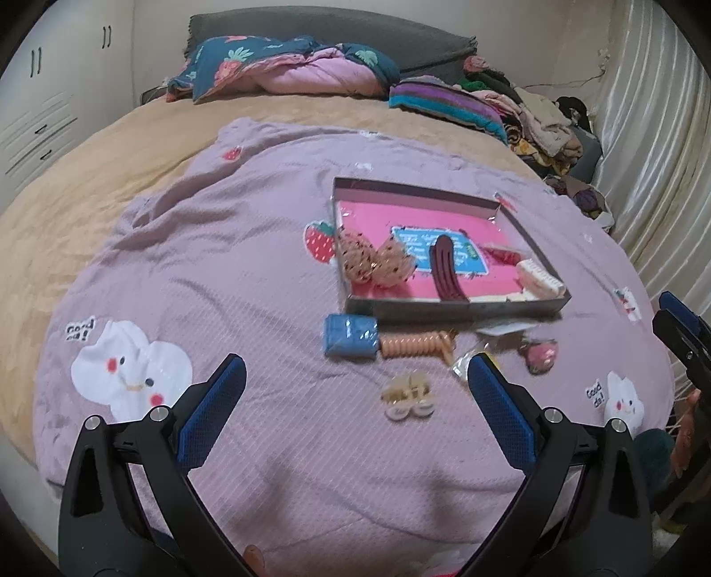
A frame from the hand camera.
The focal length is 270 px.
I want to know how far the surface at (277, 365) is from the camera.
A. 21 cm
B. 37 cm
-> A
Estimate the camera's range to the surface at (232, 143).
A. 146 cm
B. 68 cm
C. 100 cm
D. 47 cm
-> D
For my depth test, please say which of the surface at (200, 423) and the surface at (307, 290) is the farther object.
A. the surface at (307, 290)
B. the surface at (200, 423)
-> A
Work out how far the surface at (439, 232) is from the camera's viewpoint.
A. 38 cm
B. 57 cm
C. 25 cm
-> A
Depth estimate for the surface at (250, 88), please.
A. 170 cm
B. 95 cm
-> B
What's the distance between the surface at (232, 143) and the surface at (439, 232)?
A. 44 cm
B. 29 cm
C. 20 cm
-> A
